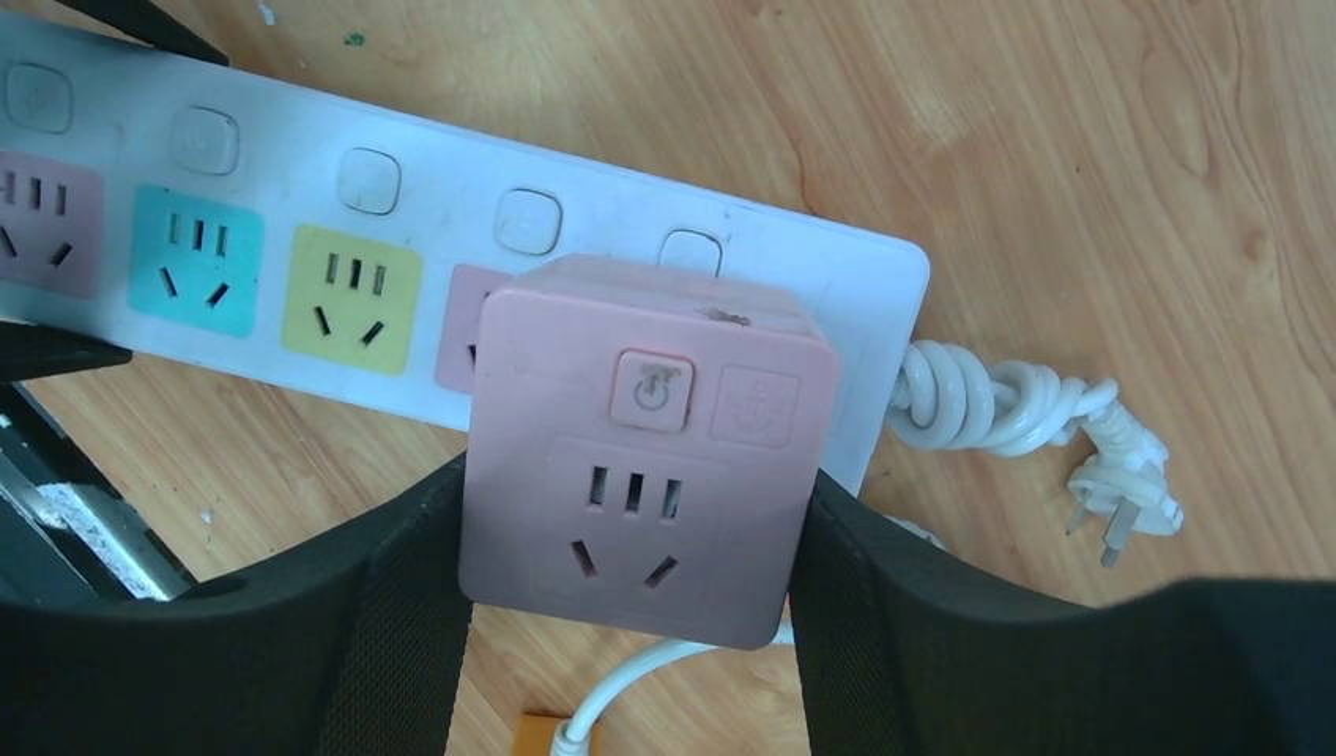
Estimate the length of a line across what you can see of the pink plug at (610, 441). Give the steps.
True size ≈ 5.8 cm
Edge pixels: (473, 417), (814, 478)
Size in the image = sqrt((814 - 473)^2 + (478 - 417)^2) = 346 px
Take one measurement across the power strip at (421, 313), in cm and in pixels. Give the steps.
True size ≈ 7.5 cm
Edge pixels: (396, 413), (468, 131)
Size in the image = sqrt((468 - 396)^2 + (413 - 131)^2) = 291 px
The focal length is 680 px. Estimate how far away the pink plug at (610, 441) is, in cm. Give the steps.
Depth = focal length * true size / size in the image = 680 * 5.8 / 346 = 11.4 cm
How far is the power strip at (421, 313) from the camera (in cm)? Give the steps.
Depth = focal length * true size / size in the image = 680 * 7.5 / 291 = 17.5 cm
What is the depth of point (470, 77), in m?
0.200
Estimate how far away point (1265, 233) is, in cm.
22.0
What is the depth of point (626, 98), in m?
0.203
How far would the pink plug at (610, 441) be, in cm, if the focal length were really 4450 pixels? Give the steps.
Depth = focal length * true size / size in the image = 4450 * 5.8 / 346 = 74.6 cm
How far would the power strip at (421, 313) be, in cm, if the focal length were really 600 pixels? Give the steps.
Depth = focal length * true size / size in the image = 600 * 7.5 / 291 = 15.5 cm
